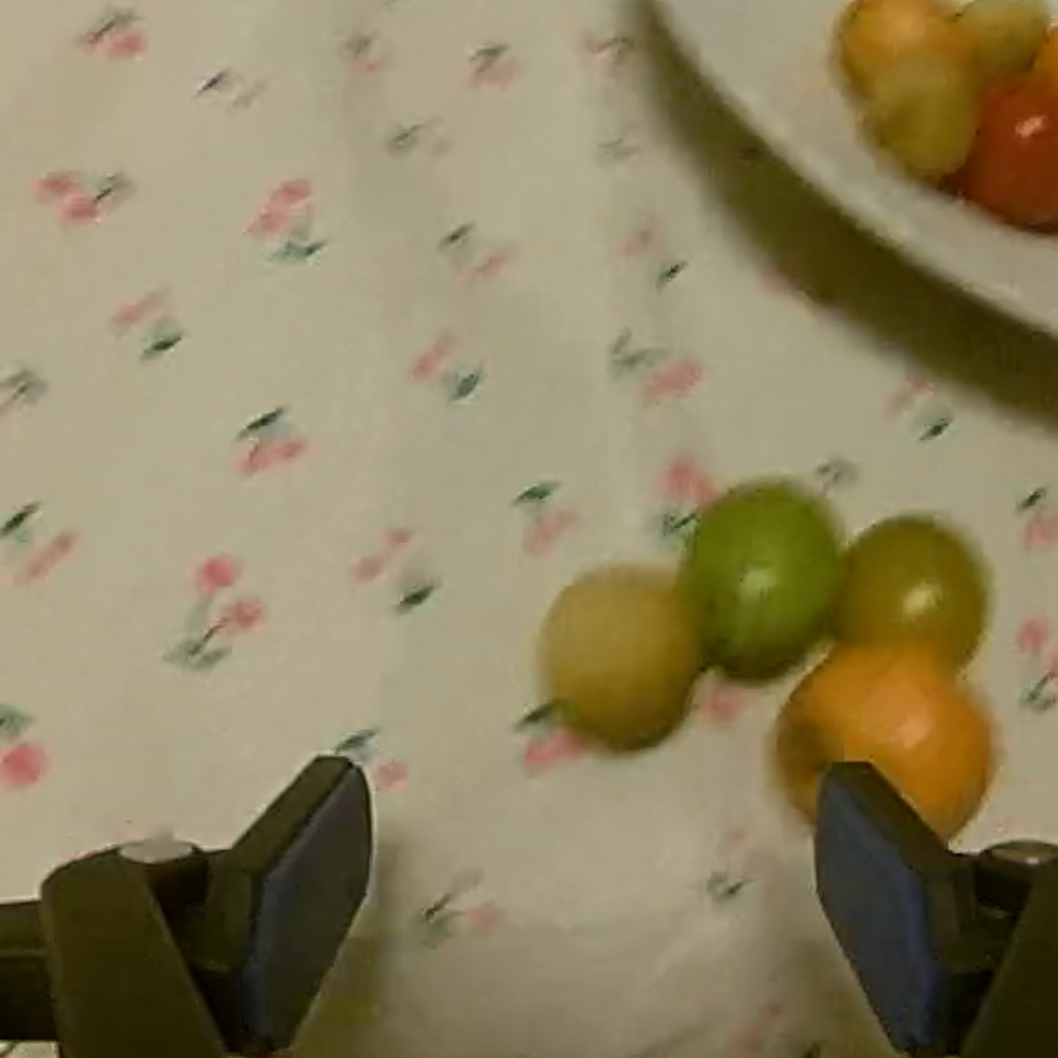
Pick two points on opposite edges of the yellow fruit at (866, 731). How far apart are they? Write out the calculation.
Real size ≈ 3.4 cm
Edge pixels: (779, 719), (993, 750)
Size in pixels = √((993 − 779)² + (750 − 719)²) = 216 px
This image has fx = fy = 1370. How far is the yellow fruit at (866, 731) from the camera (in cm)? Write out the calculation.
Depth = focal length × real size / size in pixels = 1370 × 3.4 / 216 = 21.6 cm
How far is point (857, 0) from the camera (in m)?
0.31
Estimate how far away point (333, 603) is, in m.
0.21
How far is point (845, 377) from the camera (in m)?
0.27
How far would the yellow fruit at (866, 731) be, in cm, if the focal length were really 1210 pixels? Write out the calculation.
Depth = focal length × real size / size in pixels = 1210 × 3.4 / 216 = 19.0 cm
